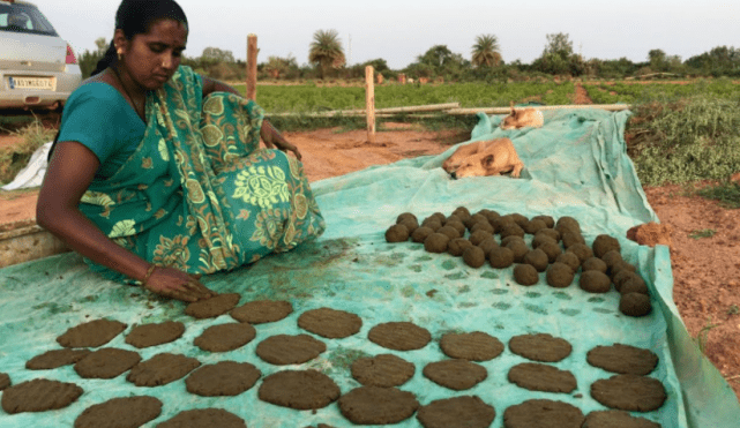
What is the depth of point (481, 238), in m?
3.08
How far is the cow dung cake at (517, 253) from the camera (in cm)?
286.7
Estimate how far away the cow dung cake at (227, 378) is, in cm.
184.4
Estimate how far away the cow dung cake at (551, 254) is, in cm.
286.1
